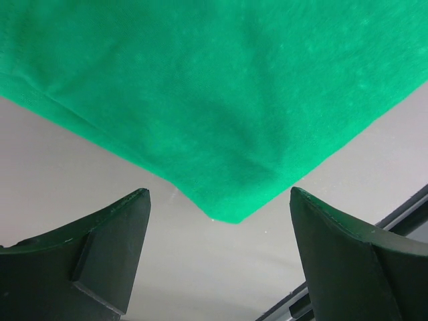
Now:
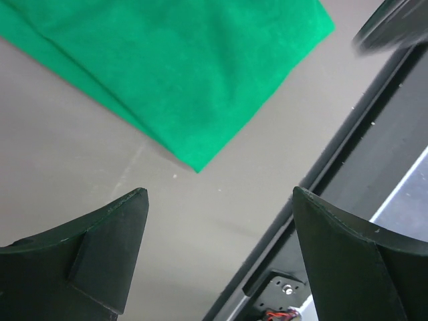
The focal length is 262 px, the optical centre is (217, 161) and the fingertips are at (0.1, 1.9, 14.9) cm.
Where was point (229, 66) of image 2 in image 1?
[276, 123]
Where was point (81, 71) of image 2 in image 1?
[95, 129]
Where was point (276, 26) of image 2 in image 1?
[358, 62]
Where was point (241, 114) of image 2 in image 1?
[291, 174]
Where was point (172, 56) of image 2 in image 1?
[197, 114]
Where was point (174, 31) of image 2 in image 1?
[200, 87]
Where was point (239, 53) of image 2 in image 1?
[293, 104]
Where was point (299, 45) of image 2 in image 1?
[395, 87]
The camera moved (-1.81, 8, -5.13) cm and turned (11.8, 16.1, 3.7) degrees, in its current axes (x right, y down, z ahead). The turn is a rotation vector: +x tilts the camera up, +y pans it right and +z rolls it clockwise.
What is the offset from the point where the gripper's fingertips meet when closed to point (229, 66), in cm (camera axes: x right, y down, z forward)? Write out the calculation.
Match in image 1: (276, 123)
Lens distortion: small
Without the rotation = (276, 123) rotated by (-11.8, -16.1, -3.7) degrees = (200, 177)
Parallax in y = 177 - 66 = 111 px
Pixels from centre = 177 - 161 = 16 px
Depth = (focal length * move down - pixels from centre * move ahead) / parallax = (262 * 8 - 16 * (-5.13)) / 111 = (2096 - (-82.08)) / 111 = 2178.08 / 111 = 19.6 cm
Right of the camera = (x - centre x) * depth / focal length = (229 - 217) * 19.6 / 262 = 0.9 cm
Down from the camera = (y - centre y) * depth / focal length = (66 - 161) * 19.6 / 262 = -7.1 cm
From the fingertips = (right, down, depth) - fingertips = (0.9, -7.1, 19.6) - (0.1, 1.9, 14.9) = (0.8, -9.0, 4.7) cm
Would the fingertips close on that exact spot? no
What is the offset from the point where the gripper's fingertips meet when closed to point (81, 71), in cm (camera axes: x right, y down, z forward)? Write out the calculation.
Match in image 1: (95, 129)
Lens distortion: small
Without the rotation = (95, 129) rotated by (-11.8, -16.1, -3.7) degrees = (-12, 195)
Parallax in y = 195 - 71 = 124 px
Pixels from centre = 195 - 161 = 34 px
Depth = (focal length * move down - pixels from centre * move ahead) / parallax = (262 * 8 - 34 * (-5.13)) / 124 = (2096 - (-174.42)) / 124 = 2270.42 / 124 = 18.3 cm
Right of the camera = (x - centre x) * depth / focal length = (81 - 217) * 18.3 / 262 = -9.5 cm
Down from the camera = (y - centre y) * depth / focal length = (71 - 161) * 18.3 / 262 = -6.3 cm
From the fingertips = (right, down, depth) - fingertips = (-9.5, -6.3, 18.3) - (0.1, 1.9, 14.9) = (-9.6, -8.2, 3.4) cm
Would the fingertips close on that exact spot? no
